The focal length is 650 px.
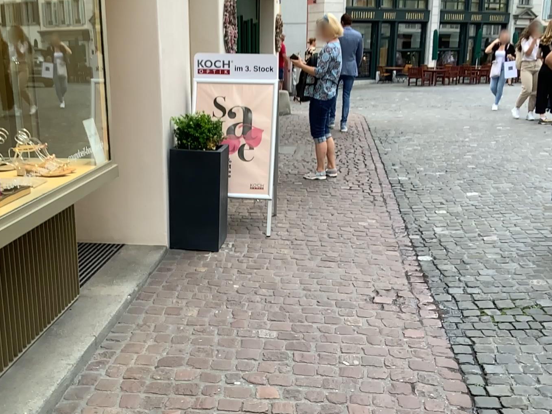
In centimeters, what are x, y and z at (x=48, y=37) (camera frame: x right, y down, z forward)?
(-150, -111, 422)

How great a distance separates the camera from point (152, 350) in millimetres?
3015

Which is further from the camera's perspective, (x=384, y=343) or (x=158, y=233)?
(x=158, y=233)

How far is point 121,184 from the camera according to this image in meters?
4.36

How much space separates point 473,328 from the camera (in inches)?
133

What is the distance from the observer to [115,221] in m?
4.42

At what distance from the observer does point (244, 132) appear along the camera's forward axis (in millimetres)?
4929

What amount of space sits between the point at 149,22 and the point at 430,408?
9.25 ft

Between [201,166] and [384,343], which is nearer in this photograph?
[384,343]

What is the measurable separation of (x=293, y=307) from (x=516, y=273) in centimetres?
151

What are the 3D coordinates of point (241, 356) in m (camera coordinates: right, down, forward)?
(-0.16, 0.69, 2.99)

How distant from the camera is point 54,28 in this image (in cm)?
419

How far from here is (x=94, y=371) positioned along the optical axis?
279 centimetres

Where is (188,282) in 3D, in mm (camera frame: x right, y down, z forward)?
(-526, 458, 3888)

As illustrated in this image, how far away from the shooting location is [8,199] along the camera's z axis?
2331 millimetres

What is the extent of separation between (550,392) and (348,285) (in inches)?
55.3

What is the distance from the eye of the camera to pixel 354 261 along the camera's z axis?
4.37 metres

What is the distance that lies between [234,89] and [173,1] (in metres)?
0.83

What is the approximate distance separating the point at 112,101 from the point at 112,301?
1487mm

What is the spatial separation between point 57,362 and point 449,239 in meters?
3.09
